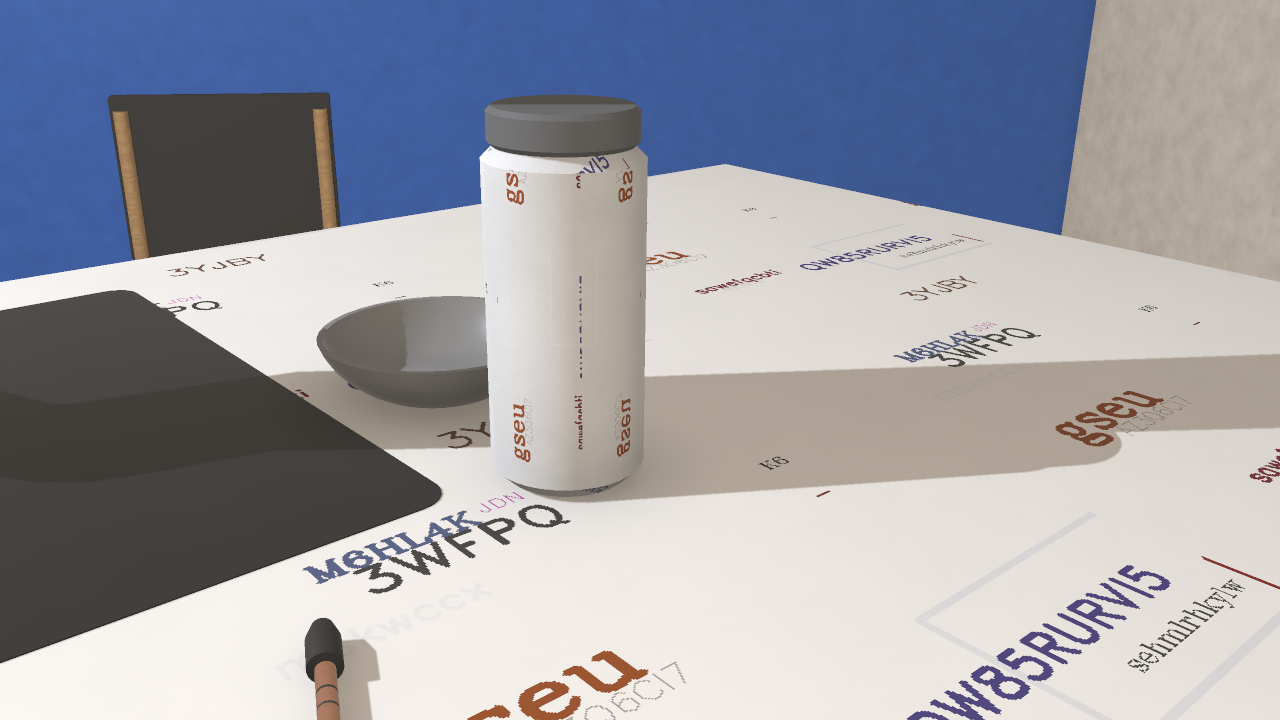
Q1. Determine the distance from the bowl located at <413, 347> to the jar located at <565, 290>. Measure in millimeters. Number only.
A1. 195

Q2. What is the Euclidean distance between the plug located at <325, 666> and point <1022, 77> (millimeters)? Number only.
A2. 3742

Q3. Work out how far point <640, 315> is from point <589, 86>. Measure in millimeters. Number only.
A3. 3096

